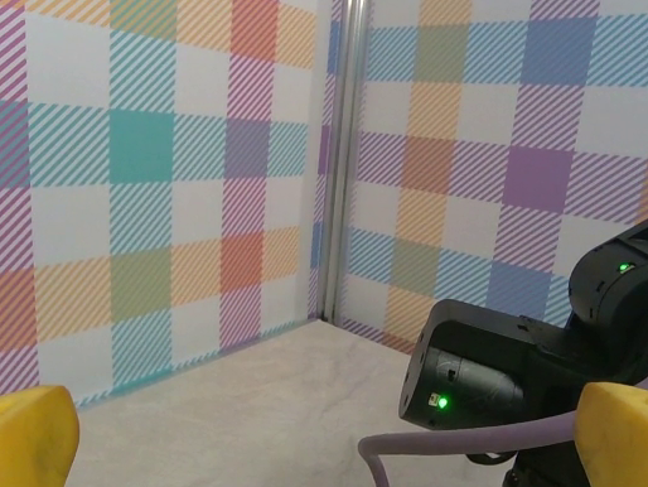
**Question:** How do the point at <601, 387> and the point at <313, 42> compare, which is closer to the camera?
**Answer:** The point at <601, 387>.

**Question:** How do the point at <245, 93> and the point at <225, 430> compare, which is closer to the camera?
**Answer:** The point at <225, 430>.

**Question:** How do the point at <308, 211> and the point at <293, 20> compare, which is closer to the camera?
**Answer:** The point at <293, 20>.

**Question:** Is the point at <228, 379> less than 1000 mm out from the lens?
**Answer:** Yes.

